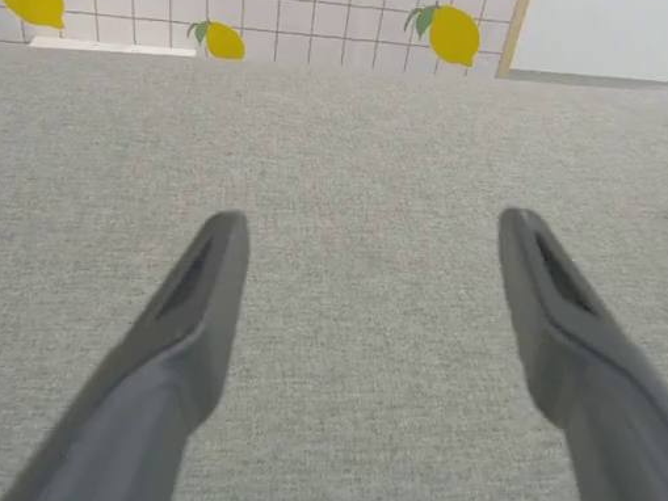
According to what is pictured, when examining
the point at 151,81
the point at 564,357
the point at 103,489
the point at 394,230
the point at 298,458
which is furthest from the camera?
the point at 151,81

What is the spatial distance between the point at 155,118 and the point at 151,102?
20mm

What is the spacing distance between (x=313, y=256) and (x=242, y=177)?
0.064 m

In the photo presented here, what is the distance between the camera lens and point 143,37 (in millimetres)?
903

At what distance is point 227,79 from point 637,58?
1.070 m

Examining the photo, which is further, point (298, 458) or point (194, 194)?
point (194, 194)

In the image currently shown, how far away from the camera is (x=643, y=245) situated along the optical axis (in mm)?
308

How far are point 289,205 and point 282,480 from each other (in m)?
0.132

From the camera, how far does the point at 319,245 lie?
281mm

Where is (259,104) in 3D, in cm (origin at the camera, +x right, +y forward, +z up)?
(-4.5, 37.8, 8.7)

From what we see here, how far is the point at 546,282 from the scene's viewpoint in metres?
0.103

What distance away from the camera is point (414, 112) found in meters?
0.391

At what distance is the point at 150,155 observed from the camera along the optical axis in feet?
1.048

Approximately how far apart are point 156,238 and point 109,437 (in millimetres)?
206

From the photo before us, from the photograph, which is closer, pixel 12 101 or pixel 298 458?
pixel 298 458

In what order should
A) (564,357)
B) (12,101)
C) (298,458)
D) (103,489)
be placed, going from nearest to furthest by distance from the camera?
(103,489), (564,357), (298,458), (12,101)

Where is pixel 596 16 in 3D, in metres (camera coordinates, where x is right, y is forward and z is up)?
(0.484, 1.140, 0.432)

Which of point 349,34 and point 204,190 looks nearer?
point 204,190

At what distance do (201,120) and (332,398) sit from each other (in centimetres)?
19.0

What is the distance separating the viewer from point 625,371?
86mm

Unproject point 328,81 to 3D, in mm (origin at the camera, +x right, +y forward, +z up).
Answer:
(-4, 416, 111)

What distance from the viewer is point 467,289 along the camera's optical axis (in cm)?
27.0

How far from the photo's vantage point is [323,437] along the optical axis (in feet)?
0.709
